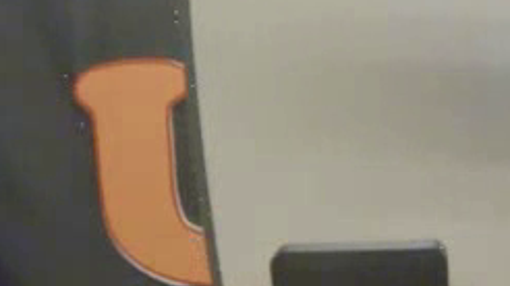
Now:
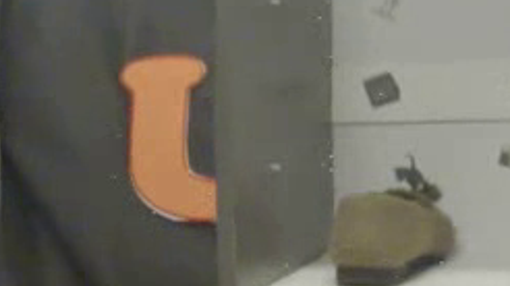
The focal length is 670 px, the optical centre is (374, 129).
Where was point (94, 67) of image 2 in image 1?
[39, 80]
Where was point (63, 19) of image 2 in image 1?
[0, 14]
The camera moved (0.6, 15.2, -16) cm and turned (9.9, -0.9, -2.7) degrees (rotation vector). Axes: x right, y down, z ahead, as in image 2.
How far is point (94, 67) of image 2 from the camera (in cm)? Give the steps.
Match in image 1: (39, 80)
Lens distortion: too large to triangulate
Depth ≈ 107.5 cm
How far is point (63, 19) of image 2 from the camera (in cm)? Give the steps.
Match in image 1: (0, 14)
Lens distortion: too large to triangulate
Depth ≈ 107.4 cm
